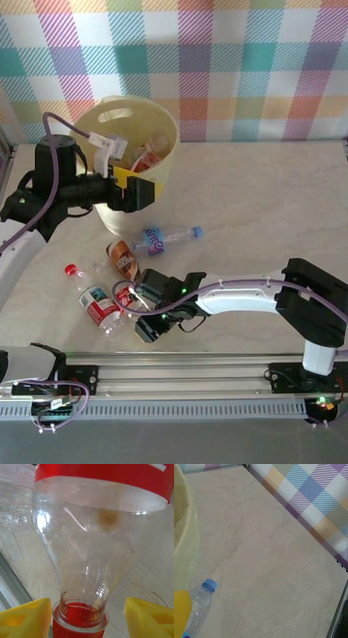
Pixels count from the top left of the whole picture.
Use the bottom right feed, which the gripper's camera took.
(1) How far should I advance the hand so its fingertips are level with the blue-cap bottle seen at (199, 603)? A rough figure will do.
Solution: 19 cm
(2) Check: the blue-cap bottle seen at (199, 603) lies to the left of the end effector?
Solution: yes
